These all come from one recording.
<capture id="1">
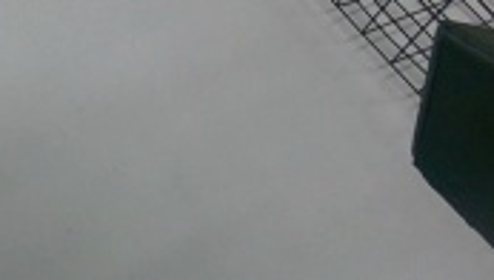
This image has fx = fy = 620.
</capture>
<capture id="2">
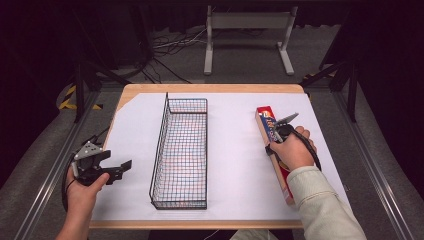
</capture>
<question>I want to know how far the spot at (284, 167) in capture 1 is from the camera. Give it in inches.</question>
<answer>7.6</answer>
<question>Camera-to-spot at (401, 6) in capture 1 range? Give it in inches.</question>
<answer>9.4</answer>
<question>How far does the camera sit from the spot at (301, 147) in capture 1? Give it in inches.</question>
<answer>7.8</answer>
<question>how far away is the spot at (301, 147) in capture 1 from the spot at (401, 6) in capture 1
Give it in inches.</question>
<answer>3.0</answer>
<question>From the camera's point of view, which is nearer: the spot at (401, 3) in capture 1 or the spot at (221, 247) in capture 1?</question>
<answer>spot at (221, 247) in capture 1</answer>
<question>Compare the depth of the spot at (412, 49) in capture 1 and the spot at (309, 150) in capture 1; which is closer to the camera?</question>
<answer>spot at (309, 150) in capture 1</answer>
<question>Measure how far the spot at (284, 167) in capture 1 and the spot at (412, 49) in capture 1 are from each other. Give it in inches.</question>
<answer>2.8</answer>
